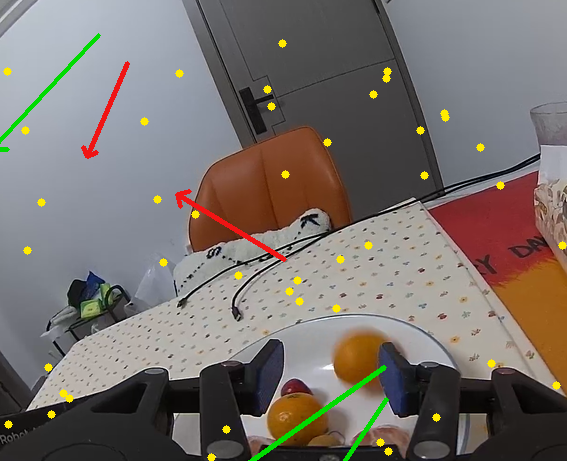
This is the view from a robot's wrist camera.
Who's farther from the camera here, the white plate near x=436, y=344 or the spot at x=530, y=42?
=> The spot at x=530, y=42
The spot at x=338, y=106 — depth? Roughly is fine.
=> 63 inches
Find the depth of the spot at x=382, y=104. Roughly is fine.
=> 62 inches
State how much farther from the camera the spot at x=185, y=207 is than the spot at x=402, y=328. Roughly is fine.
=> 61 inches
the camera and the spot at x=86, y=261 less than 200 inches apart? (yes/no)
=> Yes
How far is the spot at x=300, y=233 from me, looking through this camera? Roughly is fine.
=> 31 inches
